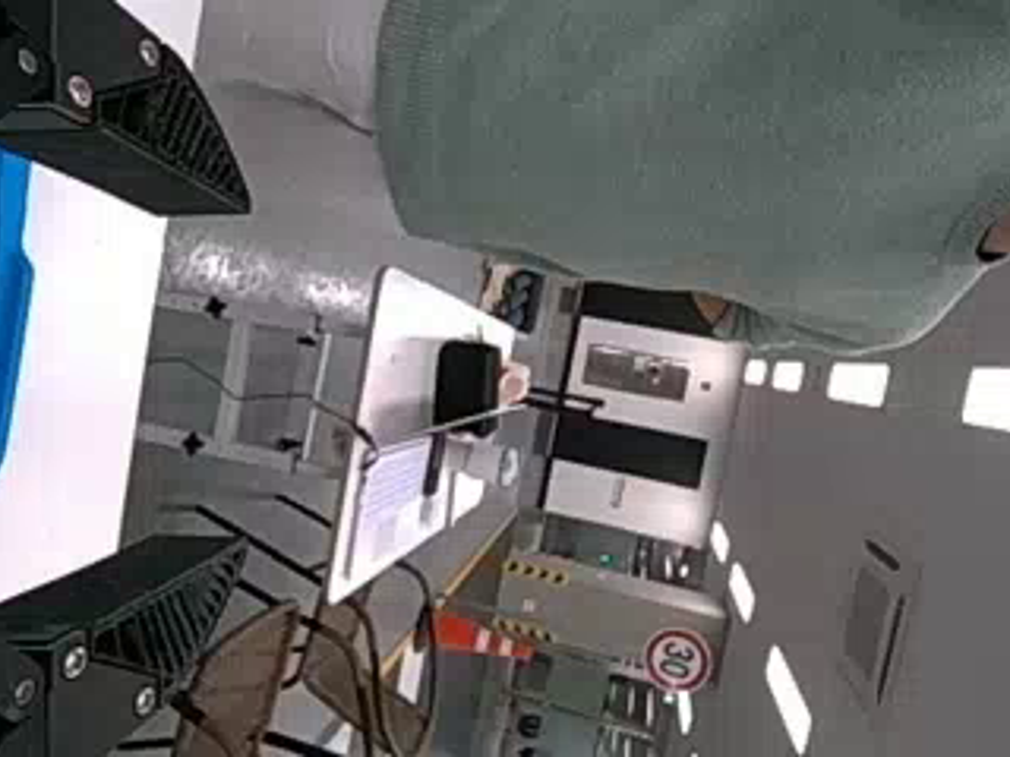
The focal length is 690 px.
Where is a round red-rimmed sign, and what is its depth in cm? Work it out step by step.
Position in the image: (680, 654)
Edges: (645, 660), (711, 660)
Span in the image = 711 - 645 = 66 px
Physical span ~ 44.7 cm
Distance = focal length * physical span / span in the image = 690 * 44.7 / 66 = 467.3 cm
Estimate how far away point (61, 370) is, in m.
0.46
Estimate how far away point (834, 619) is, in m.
4.42
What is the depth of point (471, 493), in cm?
208.8
